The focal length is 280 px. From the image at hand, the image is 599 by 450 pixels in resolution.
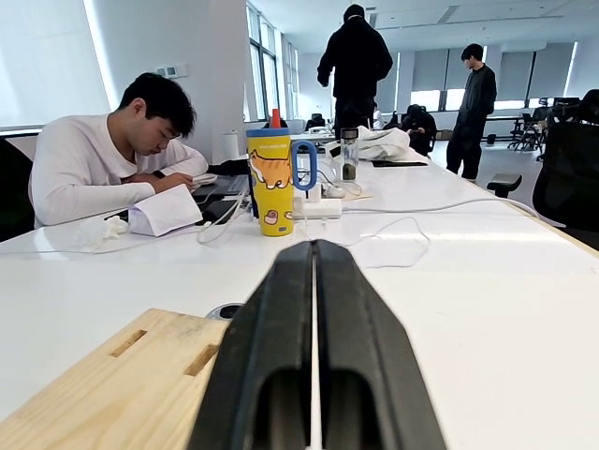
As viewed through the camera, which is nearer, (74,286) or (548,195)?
(74,286)

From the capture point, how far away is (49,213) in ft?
2.373

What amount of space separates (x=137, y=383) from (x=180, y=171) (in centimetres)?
115.6

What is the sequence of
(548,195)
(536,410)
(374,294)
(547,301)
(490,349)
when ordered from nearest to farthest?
(374,294) → (536,410) → (490,349) → (547,301) → (548,195)

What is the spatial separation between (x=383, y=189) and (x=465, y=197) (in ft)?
0.766

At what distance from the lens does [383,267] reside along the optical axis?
439 millimetres

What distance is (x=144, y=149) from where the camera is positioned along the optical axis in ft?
3.338

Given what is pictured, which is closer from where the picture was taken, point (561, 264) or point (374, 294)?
point (374, 294)

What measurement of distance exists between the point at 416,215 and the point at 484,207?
0.170m

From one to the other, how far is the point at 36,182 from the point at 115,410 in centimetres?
83.5

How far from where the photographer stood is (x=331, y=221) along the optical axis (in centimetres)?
65.3

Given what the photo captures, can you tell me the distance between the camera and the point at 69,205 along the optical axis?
744 millimetres

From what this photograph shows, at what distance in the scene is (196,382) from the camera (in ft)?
0.742

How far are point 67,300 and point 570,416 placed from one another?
22.42 inches

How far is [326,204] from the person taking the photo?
681 mm

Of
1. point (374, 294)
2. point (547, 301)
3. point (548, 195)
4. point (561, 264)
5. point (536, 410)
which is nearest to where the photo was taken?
point (374, 294)

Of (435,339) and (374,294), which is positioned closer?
(374,294)

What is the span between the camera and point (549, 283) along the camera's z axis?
374 mm

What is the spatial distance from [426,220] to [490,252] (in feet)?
0.558

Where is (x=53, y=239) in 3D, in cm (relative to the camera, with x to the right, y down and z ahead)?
(-56.1, 0.3, 63.5)

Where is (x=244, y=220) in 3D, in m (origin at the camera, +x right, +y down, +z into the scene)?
(-0.147, -0.043, 0.699)

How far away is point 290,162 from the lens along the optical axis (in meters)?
0.548

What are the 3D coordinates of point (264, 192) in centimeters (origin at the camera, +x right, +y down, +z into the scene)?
(-7.8, -8.8, 55.0)
